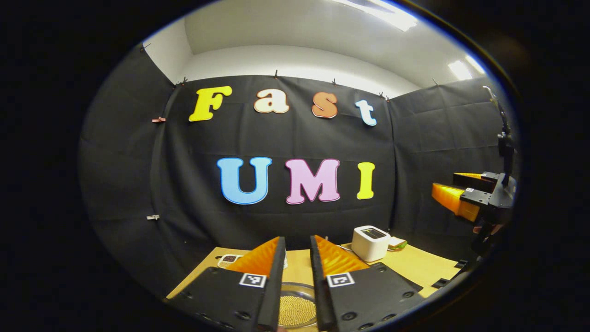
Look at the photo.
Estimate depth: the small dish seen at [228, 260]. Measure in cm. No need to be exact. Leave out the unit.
57
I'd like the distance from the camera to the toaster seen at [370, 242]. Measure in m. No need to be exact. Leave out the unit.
0.52
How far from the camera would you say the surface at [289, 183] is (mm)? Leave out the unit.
888
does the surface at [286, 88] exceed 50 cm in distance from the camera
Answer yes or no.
Yes.
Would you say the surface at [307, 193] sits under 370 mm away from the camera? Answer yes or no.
No.
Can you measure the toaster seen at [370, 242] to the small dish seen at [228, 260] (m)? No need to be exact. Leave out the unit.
0.71
